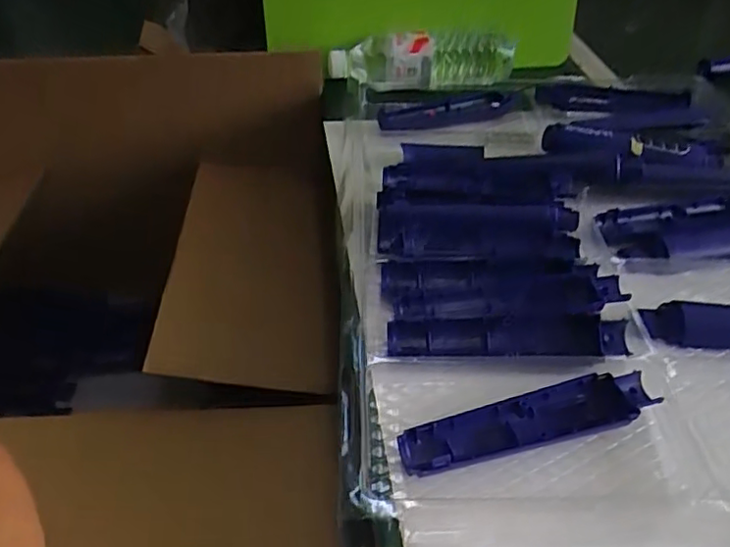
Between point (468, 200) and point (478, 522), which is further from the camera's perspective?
point (468, 200)

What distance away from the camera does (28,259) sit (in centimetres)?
104.0

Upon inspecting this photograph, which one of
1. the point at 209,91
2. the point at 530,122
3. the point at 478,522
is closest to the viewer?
the point at 478,522

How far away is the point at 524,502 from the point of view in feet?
1.128

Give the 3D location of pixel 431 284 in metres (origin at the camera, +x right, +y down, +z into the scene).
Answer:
(0.053, 0.009, 0.487)

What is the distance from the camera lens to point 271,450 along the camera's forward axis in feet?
1.855

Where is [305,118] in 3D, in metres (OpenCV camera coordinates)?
(-0.073, -0.191, 0.753)

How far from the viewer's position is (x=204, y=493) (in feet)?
1.869

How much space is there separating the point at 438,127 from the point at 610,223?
241 mm

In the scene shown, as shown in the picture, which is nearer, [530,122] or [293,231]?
[530,122]

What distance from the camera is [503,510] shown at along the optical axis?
13.52 inches

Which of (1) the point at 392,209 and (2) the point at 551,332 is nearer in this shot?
(2) the point at 551,332

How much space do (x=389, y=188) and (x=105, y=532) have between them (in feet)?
1.339

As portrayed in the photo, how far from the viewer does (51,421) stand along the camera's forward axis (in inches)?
21.86

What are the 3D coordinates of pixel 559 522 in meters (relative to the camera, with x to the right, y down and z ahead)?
(0.109, 0.140, 0.343)

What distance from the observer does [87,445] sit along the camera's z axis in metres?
0.562

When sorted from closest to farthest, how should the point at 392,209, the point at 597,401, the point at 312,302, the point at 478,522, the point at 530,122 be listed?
1. the point at 478,522
2. the point at 597,401
3. the point at 392,209
4. the point at 530,122
5. the point at 312,302

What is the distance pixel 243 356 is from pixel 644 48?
0.888 metres

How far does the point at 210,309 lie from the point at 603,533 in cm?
76.3

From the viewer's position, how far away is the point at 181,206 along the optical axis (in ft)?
3.116

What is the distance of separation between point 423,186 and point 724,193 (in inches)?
11.49

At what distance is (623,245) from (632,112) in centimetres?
26.9

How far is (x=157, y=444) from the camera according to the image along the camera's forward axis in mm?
565
